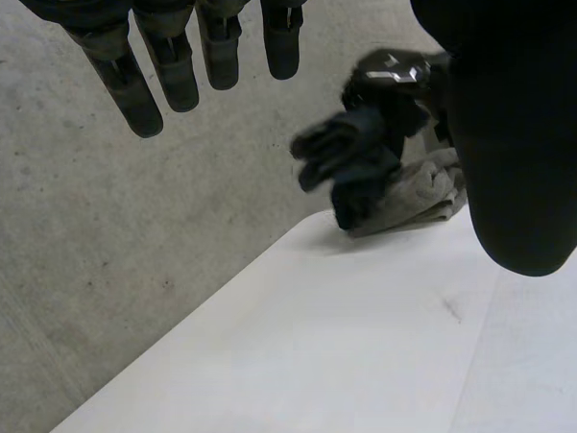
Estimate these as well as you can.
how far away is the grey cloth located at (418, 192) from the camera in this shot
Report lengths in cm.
57.7 cm.
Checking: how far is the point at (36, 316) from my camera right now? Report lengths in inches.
22.1 in.
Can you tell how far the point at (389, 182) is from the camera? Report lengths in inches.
24.0 in.
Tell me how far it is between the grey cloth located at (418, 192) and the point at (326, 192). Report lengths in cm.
53.9 cm.
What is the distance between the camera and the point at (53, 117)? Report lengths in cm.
61.9 cm.
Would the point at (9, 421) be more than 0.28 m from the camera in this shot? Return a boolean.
True
